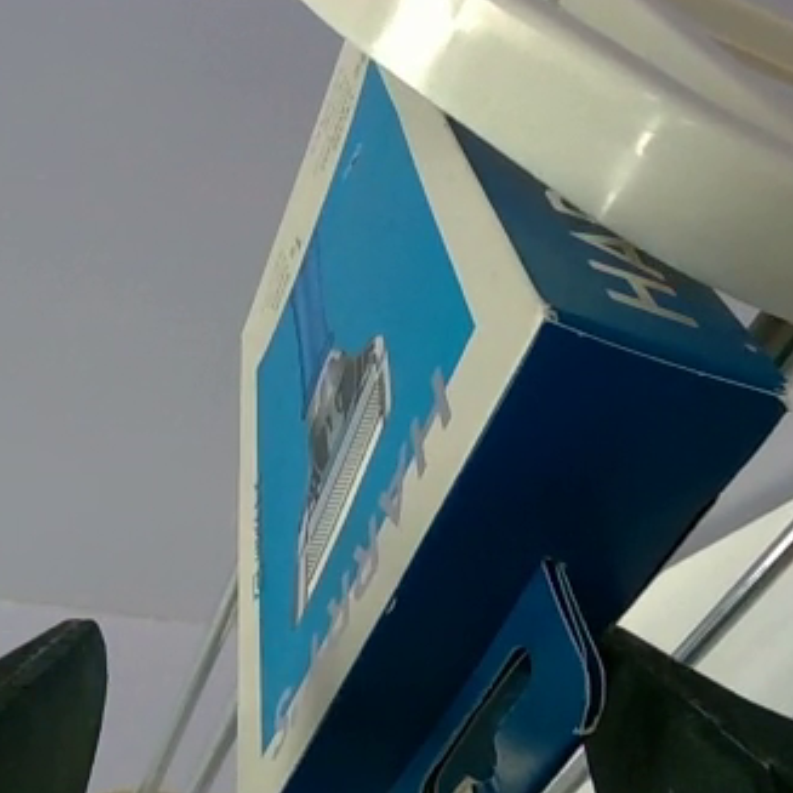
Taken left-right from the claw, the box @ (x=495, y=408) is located 2.1 cm right.
